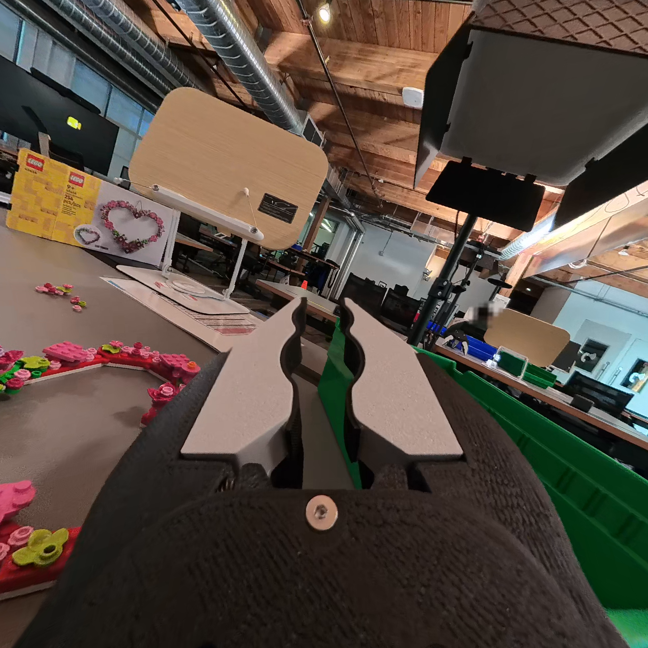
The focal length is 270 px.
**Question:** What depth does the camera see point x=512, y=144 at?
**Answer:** 15.3 inches.

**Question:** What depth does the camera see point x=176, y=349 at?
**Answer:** 12.6 inches.

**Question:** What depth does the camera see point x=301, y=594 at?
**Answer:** 1.6 inches.

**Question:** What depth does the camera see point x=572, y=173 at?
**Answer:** 15.5 inches.

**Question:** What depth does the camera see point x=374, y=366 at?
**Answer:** 3.5 inches.

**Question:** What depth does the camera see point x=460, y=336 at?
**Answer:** 63.8 inches.

